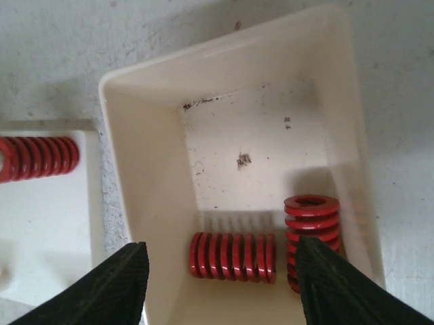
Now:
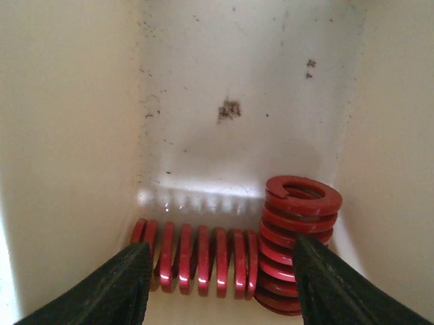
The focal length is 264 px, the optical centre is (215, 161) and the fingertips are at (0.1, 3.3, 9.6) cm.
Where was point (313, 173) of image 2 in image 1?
[313, 190]
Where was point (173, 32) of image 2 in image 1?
[203, 124]
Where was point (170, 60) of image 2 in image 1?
[204, 140]
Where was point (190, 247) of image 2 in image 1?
[228, 248]
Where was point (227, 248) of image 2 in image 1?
[252, 247]
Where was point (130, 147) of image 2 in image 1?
[190, 194]
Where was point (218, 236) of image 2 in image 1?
[246, 240]
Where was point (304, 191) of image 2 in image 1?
[310, 202]
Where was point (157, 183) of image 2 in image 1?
[210, 214]
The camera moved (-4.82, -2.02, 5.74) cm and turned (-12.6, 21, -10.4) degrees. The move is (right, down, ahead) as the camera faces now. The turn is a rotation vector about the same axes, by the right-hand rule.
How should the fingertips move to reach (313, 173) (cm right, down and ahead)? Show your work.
Match in image 1: (313, 190)
Lens distortion: small
Corrected for the turn = (313, 190) rotated by (12.6, -21, 10.4) degrees = (211, 139)
Shift in x = 211 − 313 = -102 px
Pixels from centre = 211 − 215 = -4 px
Depth = (focal length × move right − pixels from centre × move ahead) / shift = (264 × (-4.82) − (-4) × 5.74) / (-102) = (-1272.48 − (-22.96)) / (-102) = -1249.52 / (-102) = 12.3 cm
Right of the camera = (x − centre x) × depth / focal length = (313 − 215) × 12.3 / 264 = 4.6 cm
Down from the camera = (y − centre y) × depth / focal length = (173 − 161) × 12.3 / 264 = 0.6 cm
Offset = (right, down, depth) − fingertips = (4.6, 0.6, 12.3) − (0.1, 3.3, 9.6) = (4.5, -2.7, 2.7) cm
Would the fingertips close on that exact spot? no
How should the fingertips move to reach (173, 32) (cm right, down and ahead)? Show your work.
Match in image 1: (203, 124)
Lens distortion: small
Corrected for the turn = (203, 124) rotated by (12.6, -21, 10.4) degrees = (110, 44)
Shift in x = 110 − 173 = -63 px
Pixels from centre = 110 − 215 = -105 px
Depth = (focal length × move right − pixels from centre × move ahead) / shift = (264 × (-4.82) − (-105) × 5.74) / (-63) = (-1272.48 − (-602.7)) / (-63) = -669.78 / (-63) = 10.6 cm
Right of the camera = (x − centre x) × depth / focal length = (173 − 215) × 10.6 / 264 = -1.7 cm
Down from the camera = (y − centre y) × depth / focal length = (32 − 161) × 10.6 / 264 = -5.2 cm
Offset = (right, down, depth) − fingertips = (-1.7, -5.2, 10.6) − (0.1, 3.3, 9.6) = (-1.8, -8.5, 1.0) cm
Would the fingertips close on that exact spot? no
